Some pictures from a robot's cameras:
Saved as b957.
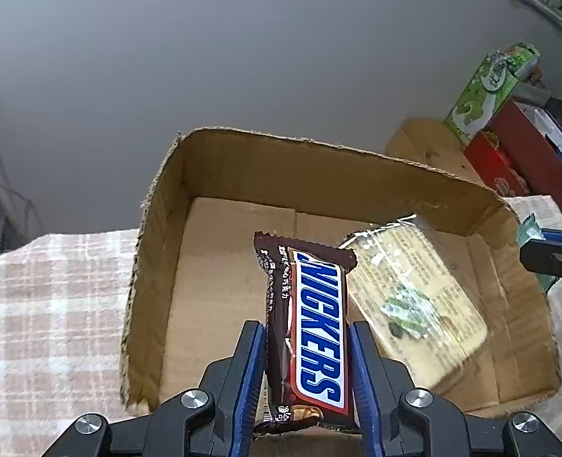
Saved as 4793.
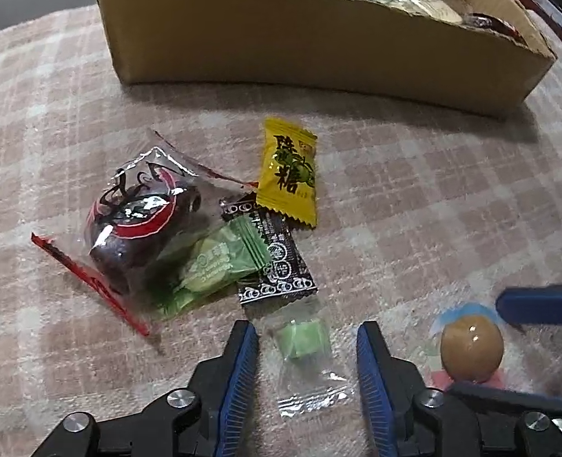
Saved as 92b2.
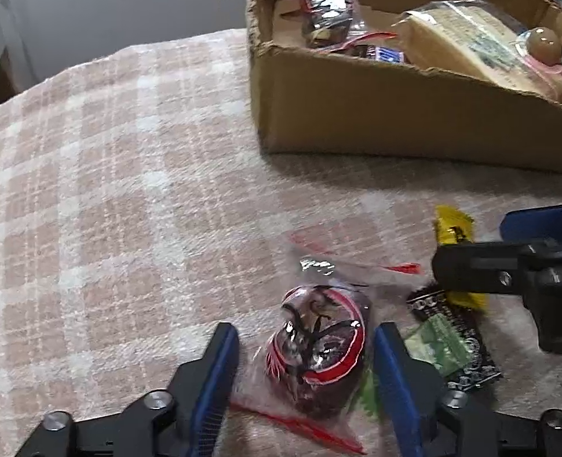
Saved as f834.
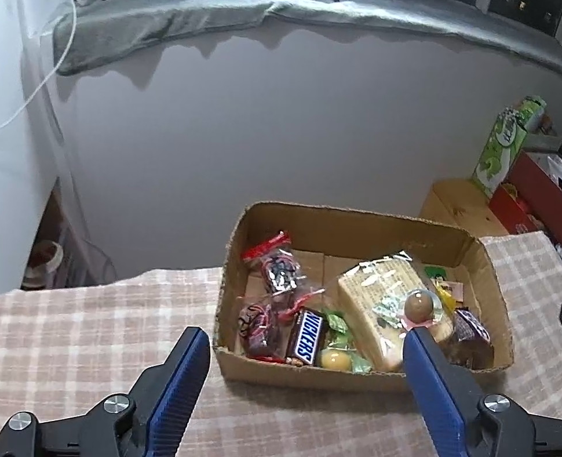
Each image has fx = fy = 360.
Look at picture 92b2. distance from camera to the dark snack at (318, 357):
120 millimetres
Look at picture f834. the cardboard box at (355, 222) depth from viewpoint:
363 millimetres
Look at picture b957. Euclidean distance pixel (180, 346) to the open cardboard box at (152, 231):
69 millimetres
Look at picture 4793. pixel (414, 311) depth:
134 millimetres
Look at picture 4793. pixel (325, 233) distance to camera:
147 millimetres
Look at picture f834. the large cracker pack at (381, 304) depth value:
310 millimetres
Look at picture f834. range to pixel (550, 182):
671 millimetres
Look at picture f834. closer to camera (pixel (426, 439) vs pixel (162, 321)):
Pixel (426, 439)
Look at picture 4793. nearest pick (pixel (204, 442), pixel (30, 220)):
Pixel (204, 442)
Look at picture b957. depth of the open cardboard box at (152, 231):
176 millimetres
